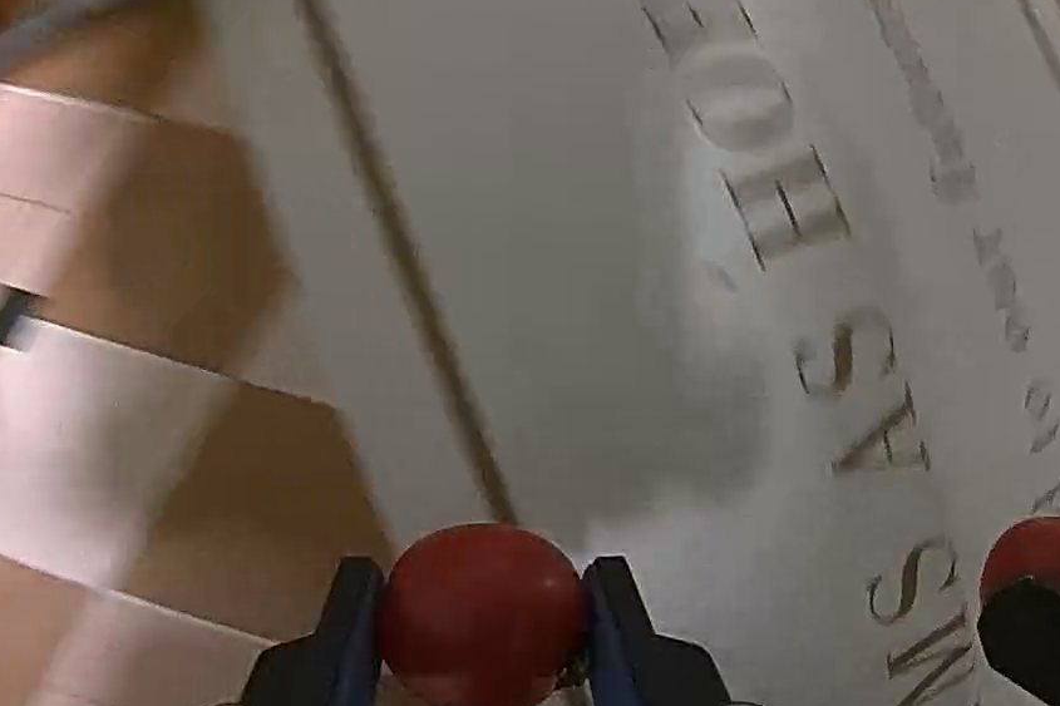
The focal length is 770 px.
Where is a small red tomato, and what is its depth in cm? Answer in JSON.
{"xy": [482, 621], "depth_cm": 10.9}
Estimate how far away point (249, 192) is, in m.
0.161
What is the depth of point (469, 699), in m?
0.109
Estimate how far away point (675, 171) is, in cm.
17.6
